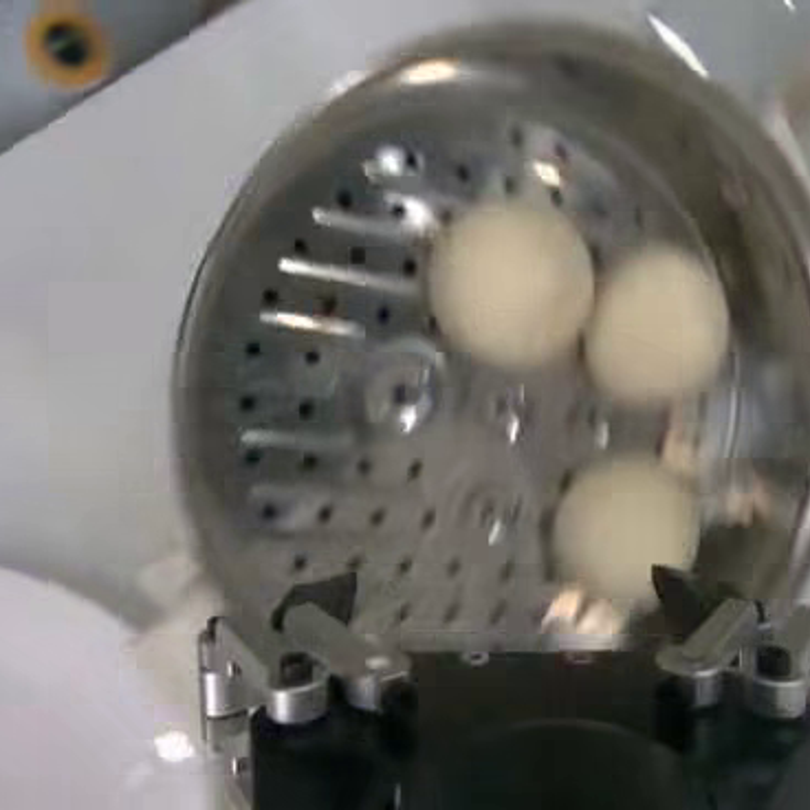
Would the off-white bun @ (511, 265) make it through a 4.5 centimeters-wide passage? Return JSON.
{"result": false}
